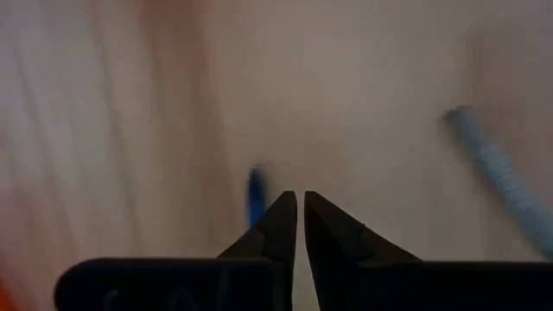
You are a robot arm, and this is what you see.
Input: does pixel x=155, y=96 sit further than 7 centimetres away from the lens
(yes/no)
Output: yes
Input: Find the distance between pixel x=123, y=237 and pixel x=335, y=37. In centimeters, please.
Output: 13.8 centimetres
Input: Estimate depth: pixel x=432, y=30. In centimeters, please.
Output: 11.9 centimetres
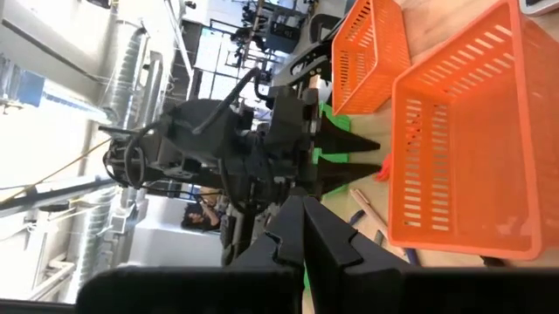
Input: does pixel x=349, y=26 sit further than 100 centimetres away from the lens
(yes/no)
Output: no
Input: Find the distance between pixel x=155, y=39 and pixel x=397, y=269. In centimeters, please.
Output: 455.0 centimetres
Input: Estimate depth: pixel x=397, y=269. In centimeters, please.
Output: 4.0 centimetres
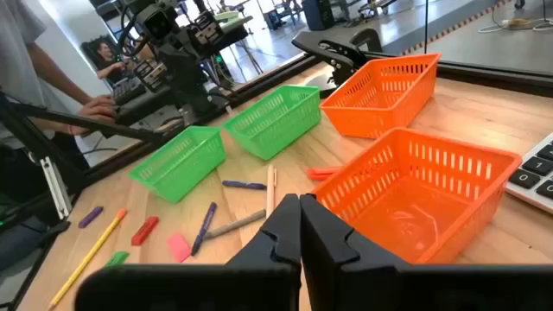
Input: does pixel x=329, y=123 sit further than 20 centimetres away from the lens
(yes/no)
Output: yes
Input: Find the distance between pixel x=329, y=123 and pixel x=416, y=41. In centimeters, please.
Output: 320.8 centimetres
Input: Estimate depth: pixel x=484, y=62. In centimeters, please.
Output: 218.7 centimetres
